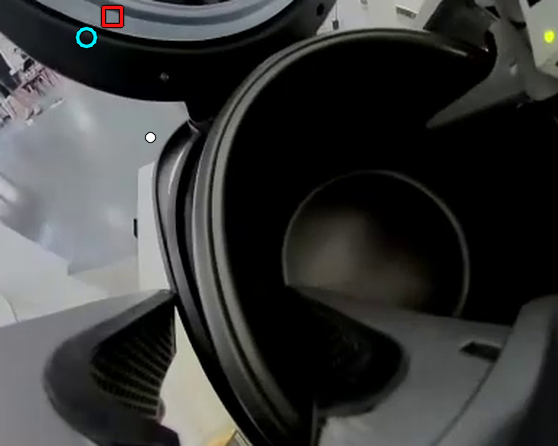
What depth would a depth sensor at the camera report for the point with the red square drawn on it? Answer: 48 millimetres
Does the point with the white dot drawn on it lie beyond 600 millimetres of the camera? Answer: yes
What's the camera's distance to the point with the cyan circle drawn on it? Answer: 44 millimetres
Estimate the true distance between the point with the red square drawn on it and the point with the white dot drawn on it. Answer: 1553 millimetres
